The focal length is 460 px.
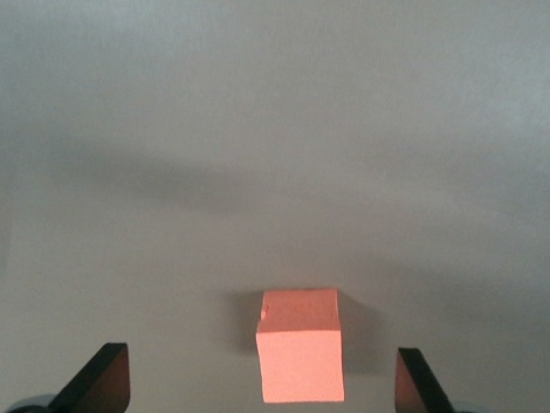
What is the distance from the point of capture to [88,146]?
0.356 m

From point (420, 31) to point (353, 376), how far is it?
0.282m

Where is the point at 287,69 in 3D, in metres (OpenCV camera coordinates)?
(0.009, -0.098, 0.325)

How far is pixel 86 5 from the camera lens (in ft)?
1.072

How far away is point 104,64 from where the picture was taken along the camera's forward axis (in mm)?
337

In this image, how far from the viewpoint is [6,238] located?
0.386 metres

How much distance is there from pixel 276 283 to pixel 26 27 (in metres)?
0.270

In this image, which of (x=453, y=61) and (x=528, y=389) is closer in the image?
(x=453, y=61)

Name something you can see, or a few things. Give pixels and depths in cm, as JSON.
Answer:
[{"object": "orange block", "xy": [302, 344], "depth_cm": 31.6}]

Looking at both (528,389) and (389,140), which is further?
(528,389)

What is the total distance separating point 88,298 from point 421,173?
295 millimetres

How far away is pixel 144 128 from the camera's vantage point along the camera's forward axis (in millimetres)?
347

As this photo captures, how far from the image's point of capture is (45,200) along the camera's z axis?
0.373 m

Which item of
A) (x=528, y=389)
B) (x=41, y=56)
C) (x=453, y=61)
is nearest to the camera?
(x=453, y=61)

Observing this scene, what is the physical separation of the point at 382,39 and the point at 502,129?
0.357 feet

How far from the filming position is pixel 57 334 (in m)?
0.407

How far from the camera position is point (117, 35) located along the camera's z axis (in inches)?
13.01

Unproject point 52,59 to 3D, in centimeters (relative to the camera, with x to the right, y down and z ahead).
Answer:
(-16.6, -11.0, 34.0)
